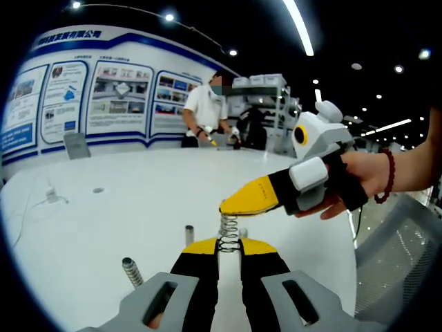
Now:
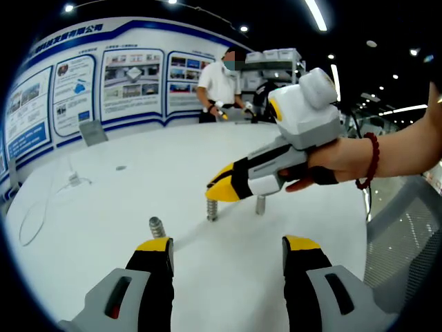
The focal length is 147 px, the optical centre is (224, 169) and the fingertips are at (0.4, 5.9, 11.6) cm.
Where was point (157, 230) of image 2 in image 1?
[131, 271]
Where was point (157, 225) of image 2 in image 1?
[131, 267]
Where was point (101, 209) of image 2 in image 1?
[77, 234]
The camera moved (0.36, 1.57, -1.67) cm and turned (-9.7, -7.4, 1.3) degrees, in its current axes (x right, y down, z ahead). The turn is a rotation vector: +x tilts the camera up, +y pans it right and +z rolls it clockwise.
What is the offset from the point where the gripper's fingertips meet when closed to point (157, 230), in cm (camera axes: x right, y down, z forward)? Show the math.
Same point in image 1: (131, 271)
Lens distortion: too large to triangulate
Depth by eye ~ 13.9 cm
Right of the camera ~ -7.5 cm
Down from the camera ~ 6.7 cm
Offset = (right, down, depth) - fingertips = (-7.5, 6.7, 13.9) - (0.4, 5.9, 11.6) = (-7.9, 0.8, 2.3) cm
Would closing now pinch that exact spot? no
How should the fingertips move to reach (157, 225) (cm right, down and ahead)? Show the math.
Same point in image 1: (131, 267)
Lens distortion: too large to triangulate
Depth by eye ~ 13.9 cm
Right of the camera ~ -7.3 cm
Down from the camera ~ 6.1 cm
Offset = (right, down, depth) - fingertips = (-7.3, 6.1, 13.9) - (0.4, 5.9, 11.6) = (-7.7, 0.2, 2.3) cm
Would closing now pinch that exact spot? no
